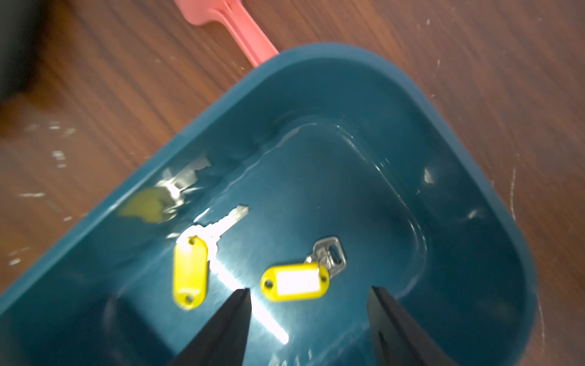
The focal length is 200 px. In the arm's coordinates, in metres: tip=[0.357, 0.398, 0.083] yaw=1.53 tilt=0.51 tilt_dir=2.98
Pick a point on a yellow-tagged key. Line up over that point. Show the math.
Yellow-tagged key: pixel (293, 281)
Going straight down, the gripper lands at: (298, 261)
Error right in the image ≈ -0.005 m
Error up in the image ≈ -0.012 m
Image right, in the arm's axes = (cos(yaw), sin(yaw)) = (cos(1.53), sin(1.53)) = (0.041, 0.999)
Image up, in the arm's axes = (-sin(yaw), cos(yaw)) = (-0.999, 0.041)
Move = error right · image right + error up · image up = -0.005 · (0.041, 0.999) + (-0.012) · (-0.999, 0.041) = (0.012, -0.005) m
Goal = tip + move = (0.357, 0.398) + (0.012, -0.005) = (0.369, 0.393) m
Length of the move = √(0.012² + (-0.005)²) = 0.013 m
Already lined up (within 0.02 m)? 0.013 < 0.02, so yes
